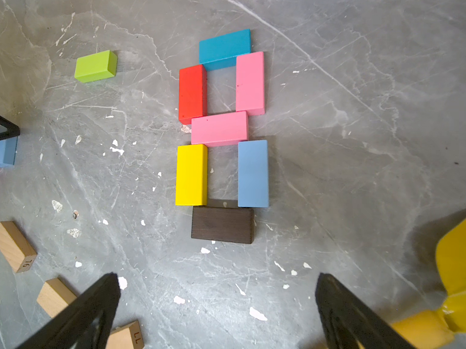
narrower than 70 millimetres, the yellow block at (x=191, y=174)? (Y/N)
Y
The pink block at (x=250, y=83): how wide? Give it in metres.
0.029 metres
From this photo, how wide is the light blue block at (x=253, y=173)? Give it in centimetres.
2.8 centimetres
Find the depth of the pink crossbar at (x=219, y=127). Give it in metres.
0.213 metres
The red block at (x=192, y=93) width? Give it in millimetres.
32 millimetres
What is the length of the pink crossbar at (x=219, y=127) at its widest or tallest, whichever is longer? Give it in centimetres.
5.9 centimetres
